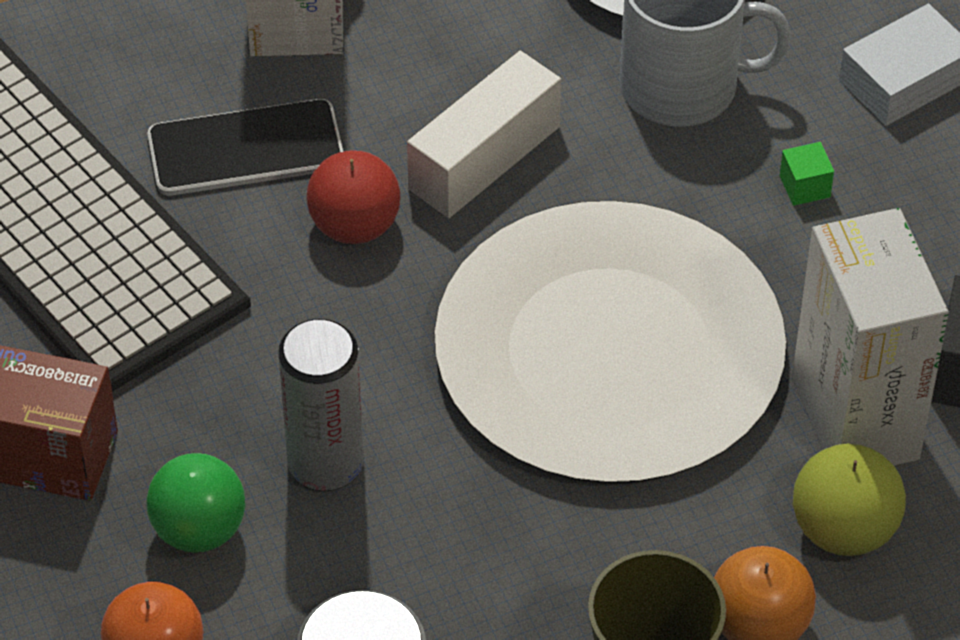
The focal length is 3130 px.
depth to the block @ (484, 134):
2.29m
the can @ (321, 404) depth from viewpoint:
2.08m
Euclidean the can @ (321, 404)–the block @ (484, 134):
0.30m
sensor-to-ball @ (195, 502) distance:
2.09m
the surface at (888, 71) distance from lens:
2.35m
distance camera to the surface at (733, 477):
2.17m
